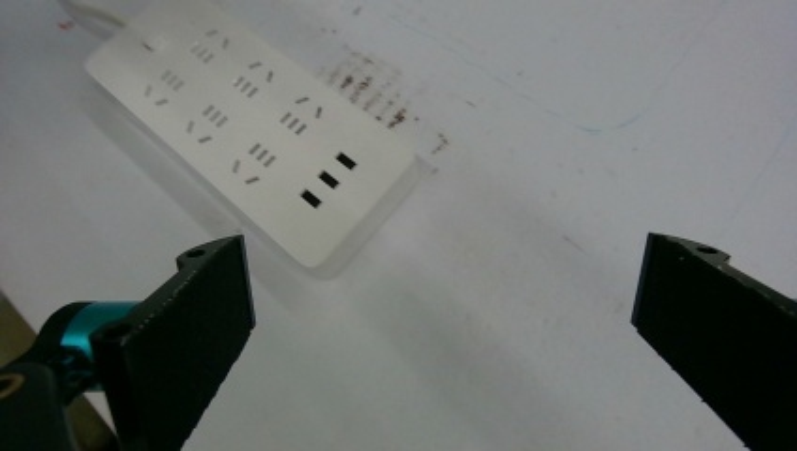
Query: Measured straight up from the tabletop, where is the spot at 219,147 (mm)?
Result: 27
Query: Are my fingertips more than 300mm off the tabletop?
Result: No
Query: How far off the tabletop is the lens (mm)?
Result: 225
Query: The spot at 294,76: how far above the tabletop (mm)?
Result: 28
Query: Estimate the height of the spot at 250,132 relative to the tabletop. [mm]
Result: 28
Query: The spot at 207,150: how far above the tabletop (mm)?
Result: 27
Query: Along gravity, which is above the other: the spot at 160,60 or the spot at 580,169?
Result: spot at 160,60
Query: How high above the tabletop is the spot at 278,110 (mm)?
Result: 28
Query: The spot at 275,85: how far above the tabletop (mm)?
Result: 28
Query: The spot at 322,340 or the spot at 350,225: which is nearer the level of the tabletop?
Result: spot at 322,340
